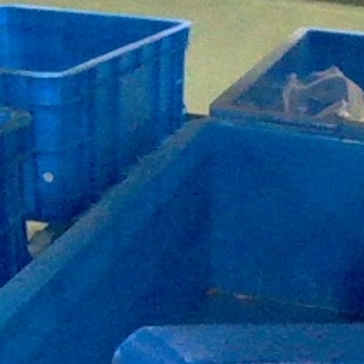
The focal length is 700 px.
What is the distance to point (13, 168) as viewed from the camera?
562mm

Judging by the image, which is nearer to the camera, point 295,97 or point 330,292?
point 330,292

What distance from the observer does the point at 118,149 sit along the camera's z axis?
845 mm

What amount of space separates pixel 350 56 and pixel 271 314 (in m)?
0.509

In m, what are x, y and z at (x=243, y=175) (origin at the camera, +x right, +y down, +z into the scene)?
(0.052, -0.005, 0.572)

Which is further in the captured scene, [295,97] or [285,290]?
[295,97]

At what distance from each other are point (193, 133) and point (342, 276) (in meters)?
0.174

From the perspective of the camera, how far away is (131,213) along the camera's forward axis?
41.9cm

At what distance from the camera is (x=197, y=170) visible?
541mm

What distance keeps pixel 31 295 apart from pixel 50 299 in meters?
0.019

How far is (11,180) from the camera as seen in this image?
56.2cm

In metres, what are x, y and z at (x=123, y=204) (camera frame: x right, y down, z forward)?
(-0.032, 0.013, 0.406)

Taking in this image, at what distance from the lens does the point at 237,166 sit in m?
0.572

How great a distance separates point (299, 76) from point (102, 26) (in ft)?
1.073

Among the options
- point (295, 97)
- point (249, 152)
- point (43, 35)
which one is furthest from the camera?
point (43, 35)

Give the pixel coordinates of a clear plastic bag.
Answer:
[342, 99]

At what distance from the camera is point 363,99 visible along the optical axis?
76.7cm

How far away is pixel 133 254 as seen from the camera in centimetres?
42.7
